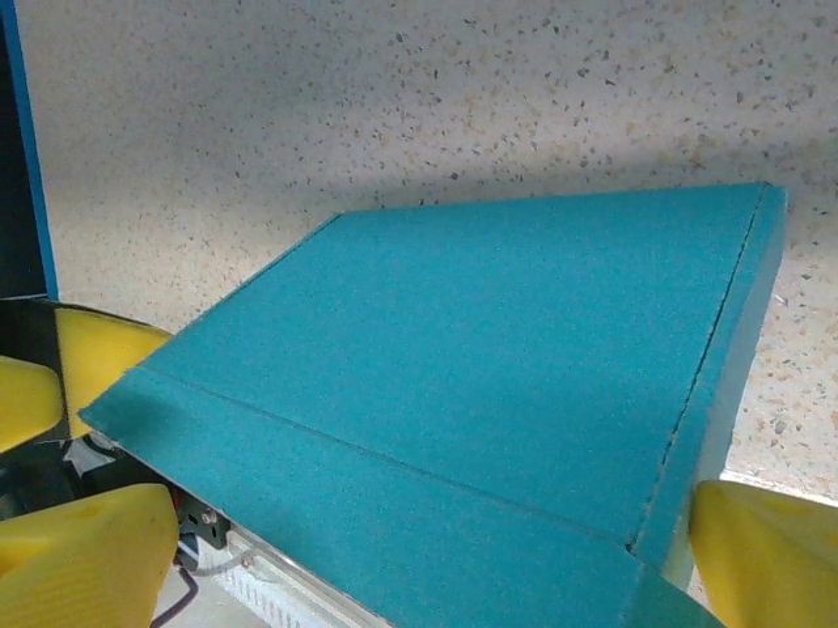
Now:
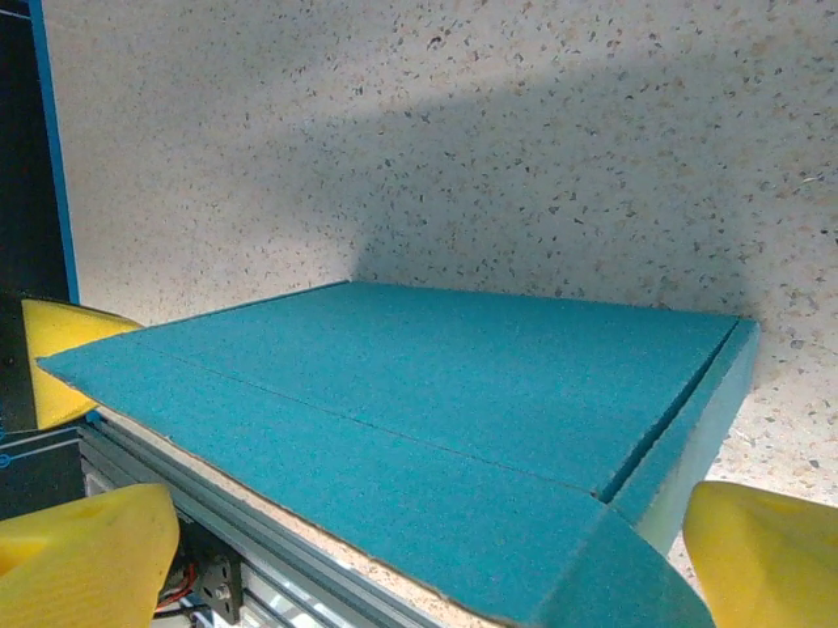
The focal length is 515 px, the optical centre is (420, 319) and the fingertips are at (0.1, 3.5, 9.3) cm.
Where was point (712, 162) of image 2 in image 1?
[762, 3]
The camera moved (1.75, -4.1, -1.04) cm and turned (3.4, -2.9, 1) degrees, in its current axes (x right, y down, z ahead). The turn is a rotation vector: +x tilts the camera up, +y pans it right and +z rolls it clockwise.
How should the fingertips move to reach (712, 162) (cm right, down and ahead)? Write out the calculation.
In image 1: (762, 3)
Lens distortion: small
Without the rotation = (762, 3) rotated by (-3.4, 2.9, -1) degrees = (783, 28)
Disparity in y = 28 - 162 = -134 px
Pixels from centre = 28 - 319 = -291 px
Depth = (focal length × move down - pixels from centre × move ahead) / disparity = (515 × (-4.1) - (-291) × (-1.04)) / (-134) = (-2111.5 - 302.64) / (-134) = -2414.14 / (-134) = 18.0 cm
Right of the camera = (x - centre x) × depth / focal length = (712 - 420) × 18.0 / 515 = 10.2 cm
Down from the camera = (y - centre y) × depth / focal length = (162 - 319) × 18.0 / 515 = -5.5 cm
From the fingertips = (right, down, depth) - fingertips = (10.2, -5.5, 18.0) - (0.1, 3.5, 9.3) = (10.1, -9.0, 8.7) cm
Between the fingers? no
